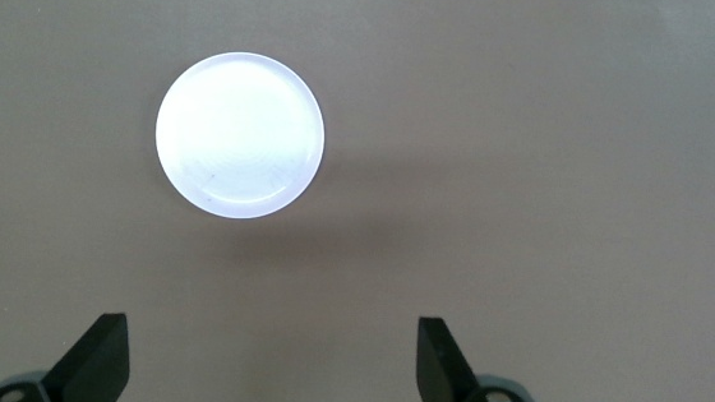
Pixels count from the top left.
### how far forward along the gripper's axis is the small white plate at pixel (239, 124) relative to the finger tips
~40.3 cm.

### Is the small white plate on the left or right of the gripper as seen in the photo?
Left.

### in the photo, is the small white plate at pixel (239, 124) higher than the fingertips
Yes.

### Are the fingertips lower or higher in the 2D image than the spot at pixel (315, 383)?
Higher.

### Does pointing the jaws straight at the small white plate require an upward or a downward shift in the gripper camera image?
Up.

